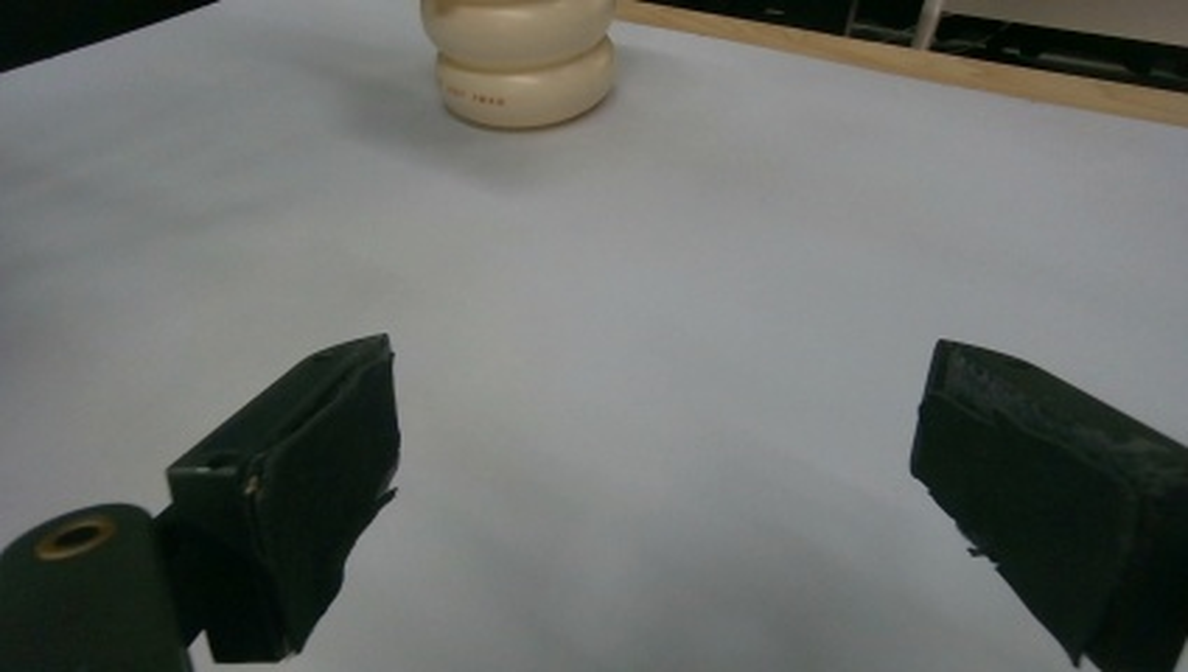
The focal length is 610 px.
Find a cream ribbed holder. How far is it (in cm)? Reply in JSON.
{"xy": [525, 49], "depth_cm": 29.4}
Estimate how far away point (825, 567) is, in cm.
15.8
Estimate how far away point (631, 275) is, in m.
0.241
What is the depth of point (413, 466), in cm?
18.6
